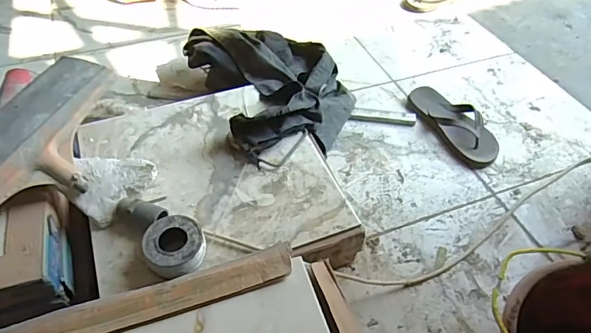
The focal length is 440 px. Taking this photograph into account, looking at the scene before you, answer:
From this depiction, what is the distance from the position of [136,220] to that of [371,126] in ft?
1.949

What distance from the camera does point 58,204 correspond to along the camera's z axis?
2.338 ft

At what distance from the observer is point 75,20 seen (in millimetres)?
1353

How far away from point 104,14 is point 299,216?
1049 millimetres

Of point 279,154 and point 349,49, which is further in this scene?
point 349,49

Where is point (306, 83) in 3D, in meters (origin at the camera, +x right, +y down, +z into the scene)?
(0.024, -0.184, 0.985)

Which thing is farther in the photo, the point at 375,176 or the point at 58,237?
the point at 375,176

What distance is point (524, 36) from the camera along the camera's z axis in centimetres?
149.8

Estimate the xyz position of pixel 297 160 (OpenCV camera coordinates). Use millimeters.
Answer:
(3, -11, 803)

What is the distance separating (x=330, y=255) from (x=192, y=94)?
1.880ft

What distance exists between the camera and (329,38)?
1.344 m

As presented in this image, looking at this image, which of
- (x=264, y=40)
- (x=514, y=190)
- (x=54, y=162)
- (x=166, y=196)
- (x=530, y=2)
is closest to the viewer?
(x=54, y=162)

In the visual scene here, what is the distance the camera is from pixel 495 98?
1.153 m

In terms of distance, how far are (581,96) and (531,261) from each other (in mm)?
754

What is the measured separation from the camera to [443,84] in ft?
3.897

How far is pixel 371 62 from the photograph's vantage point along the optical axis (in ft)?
4.074

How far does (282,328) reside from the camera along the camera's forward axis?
55.0 centimetres

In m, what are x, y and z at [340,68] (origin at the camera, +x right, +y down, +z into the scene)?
(0.124, -0.269, 1.225)

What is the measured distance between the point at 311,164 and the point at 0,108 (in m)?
0.520

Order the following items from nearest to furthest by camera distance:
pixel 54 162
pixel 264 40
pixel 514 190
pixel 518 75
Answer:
1. pixel 54 162
2. pixel 514 190
3. pixel 264 40
4. pixel 518 75

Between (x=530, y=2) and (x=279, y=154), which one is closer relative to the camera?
(x=279, y=154)

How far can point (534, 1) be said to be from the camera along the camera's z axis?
5.553ft

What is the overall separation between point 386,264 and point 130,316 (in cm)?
44.5
